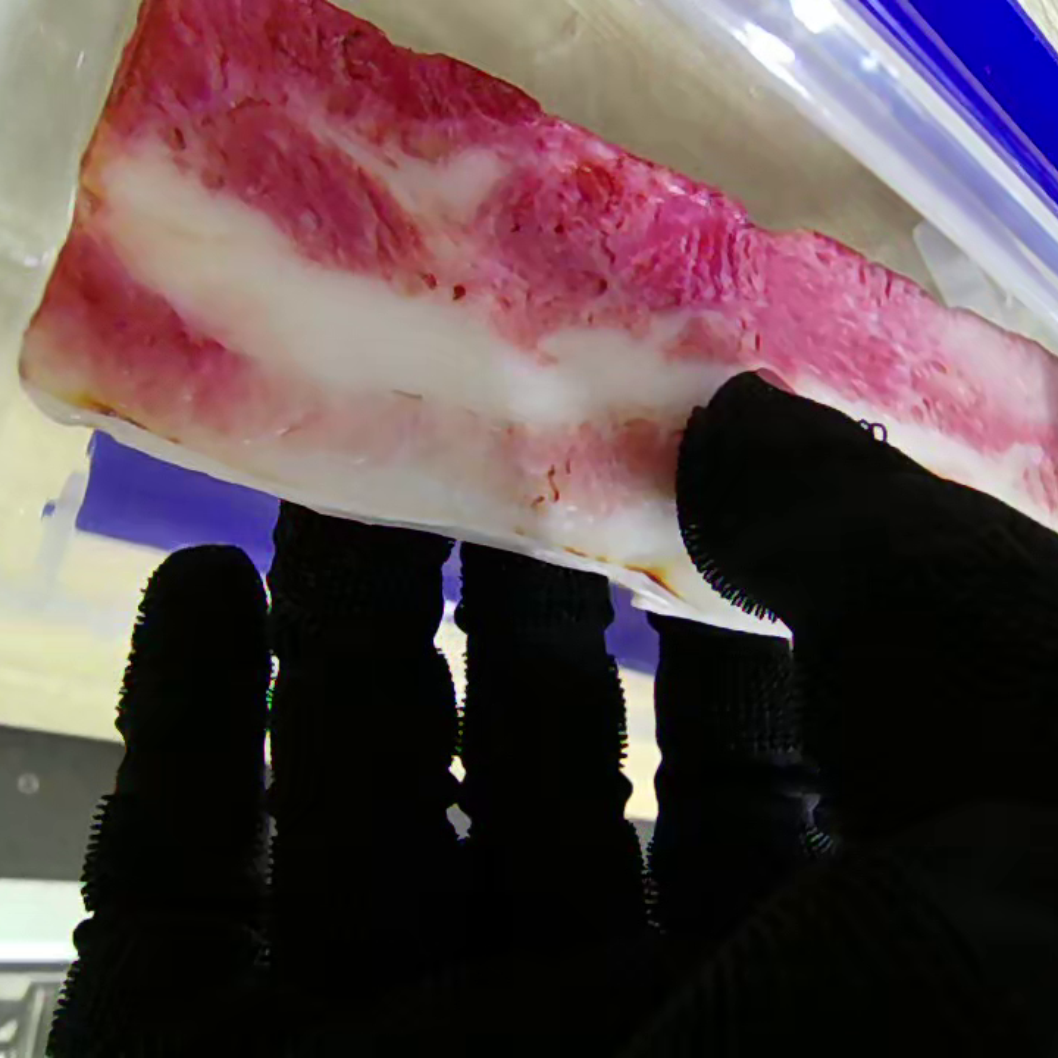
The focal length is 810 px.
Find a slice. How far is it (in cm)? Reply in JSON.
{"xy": [407, 306], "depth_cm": 9.2}
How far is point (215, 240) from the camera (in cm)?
8.6
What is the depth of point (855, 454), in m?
0.080
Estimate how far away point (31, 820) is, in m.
0.353
